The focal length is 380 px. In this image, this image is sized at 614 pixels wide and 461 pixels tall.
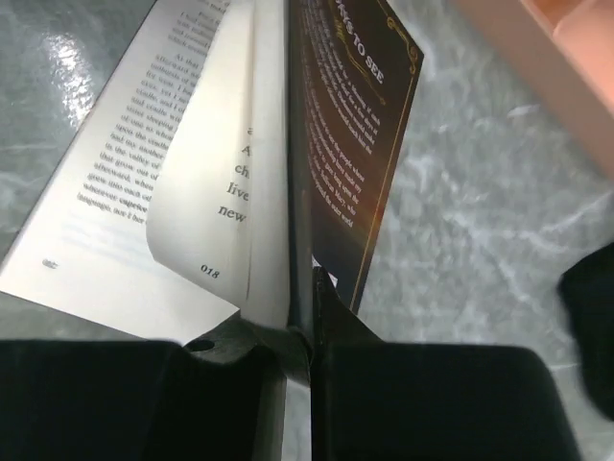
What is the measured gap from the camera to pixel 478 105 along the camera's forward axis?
26.2 centimetres

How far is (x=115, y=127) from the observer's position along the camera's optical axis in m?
0.199

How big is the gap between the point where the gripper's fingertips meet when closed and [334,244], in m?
0.024

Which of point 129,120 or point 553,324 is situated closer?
point 129,120

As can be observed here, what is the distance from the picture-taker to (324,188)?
0.156 metres

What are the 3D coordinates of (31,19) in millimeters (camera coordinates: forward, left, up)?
(189, 143, 106)

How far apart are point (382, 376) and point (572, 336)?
354mm

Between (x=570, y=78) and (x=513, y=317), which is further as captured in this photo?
(x=513, y=317)

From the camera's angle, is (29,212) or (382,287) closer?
(29,212)

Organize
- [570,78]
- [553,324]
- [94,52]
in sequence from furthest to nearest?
1. [553,324]
2. [570,78]
3. [94,52]

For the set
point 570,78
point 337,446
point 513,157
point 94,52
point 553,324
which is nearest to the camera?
point 337,446

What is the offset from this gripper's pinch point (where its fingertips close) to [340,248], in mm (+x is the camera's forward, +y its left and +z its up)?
(20, -17, 10)

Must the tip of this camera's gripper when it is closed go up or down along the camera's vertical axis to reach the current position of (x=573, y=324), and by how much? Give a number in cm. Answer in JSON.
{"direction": "down", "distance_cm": 5.8}

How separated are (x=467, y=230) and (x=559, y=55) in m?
0.122

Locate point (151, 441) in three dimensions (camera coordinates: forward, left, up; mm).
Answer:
(29, 13, -17)

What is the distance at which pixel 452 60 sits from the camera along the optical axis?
25.3 centimetres

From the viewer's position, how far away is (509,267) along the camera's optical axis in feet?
0.935

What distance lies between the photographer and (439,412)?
3.0 centimetres

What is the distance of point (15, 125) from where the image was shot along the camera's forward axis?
0.193 meters

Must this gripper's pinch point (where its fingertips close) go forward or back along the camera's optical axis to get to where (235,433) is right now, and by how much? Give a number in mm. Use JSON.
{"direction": "back", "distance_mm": 95}

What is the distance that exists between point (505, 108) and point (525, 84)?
0.074 feet

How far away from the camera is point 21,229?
19.7 cm

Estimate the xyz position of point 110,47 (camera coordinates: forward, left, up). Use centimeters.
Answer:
(20.0, 10.9, 9.7)

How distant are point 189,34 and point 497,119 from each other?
0.691ft

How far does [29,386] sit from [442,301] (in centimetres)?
27.1

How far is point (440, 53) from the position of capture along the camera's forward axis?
0.820 feet

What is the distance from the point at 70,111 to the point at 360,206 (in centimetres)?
16.1
